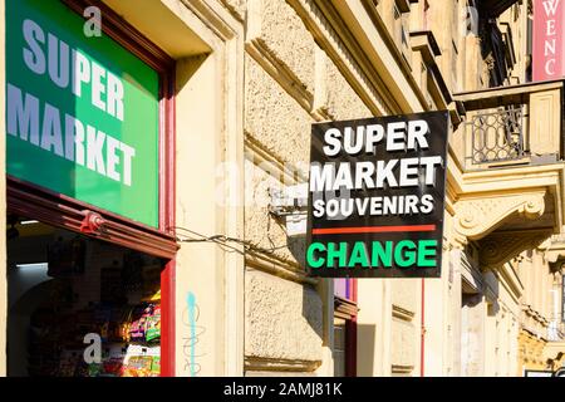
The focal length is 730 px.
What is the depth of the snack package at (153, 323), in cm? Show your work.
Edge pixels: (153, 306), (153, 342)
Real size ≈ 18.5 cm
Size in pixels = 342 - 306 = 36 px
Depth = focal length × real size / size in pixels = 730 × 18.5 / 36 = 375.1 cm
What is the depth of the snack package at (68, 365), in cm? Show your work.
Edge pixels: (69, 350), (69, 376)
Real size ≈ 13.7 cm
Size in pixels = 376 - 350 = 26 px
Depth = focal length × real size / size in pixels = 730 × 13.7 / 26 = 384.7 cm
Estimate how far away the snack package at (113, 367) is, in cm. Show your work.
Edge pixels: (102, 367), (122, 367)
Real size ≈ 10.6 cm
Size in pixels = 122 - 102 = 20 px
Depth = focal length × real size / size in pixels = 730 × 10.6 / 20 = 386.9 cm
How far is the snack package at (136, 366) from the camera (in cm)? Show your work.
Edge pixels: (122, 363), (157, 363)
Real size ≈ 17.9 cm
Size in pixels = 157 - 122 = 35 px
Depth = focal length × real size / size in pixels = 730 × 17.9 / 35 = 373.3 cm
